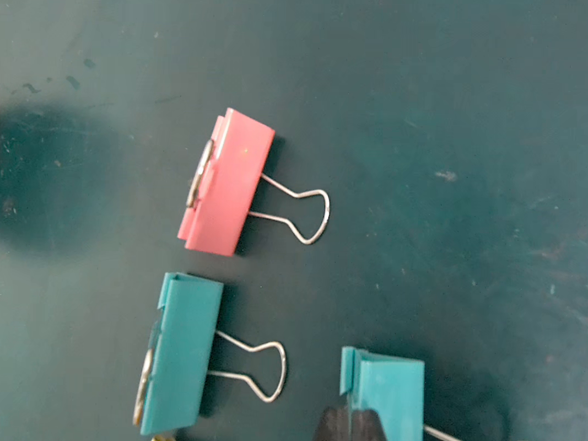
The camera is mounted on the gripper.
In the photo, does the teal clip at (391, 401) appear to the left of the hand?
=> Nope
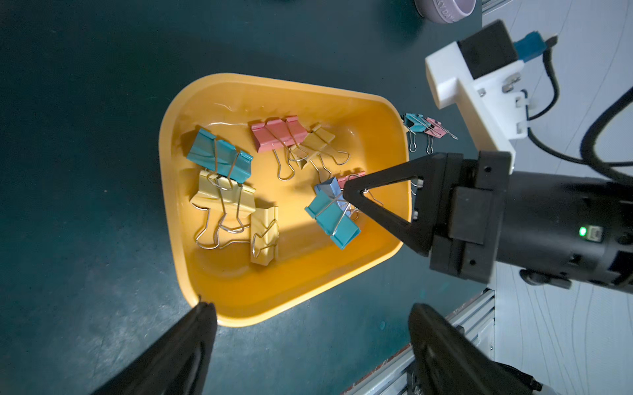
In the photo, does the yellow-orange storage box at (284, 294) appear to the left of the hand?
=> Yep
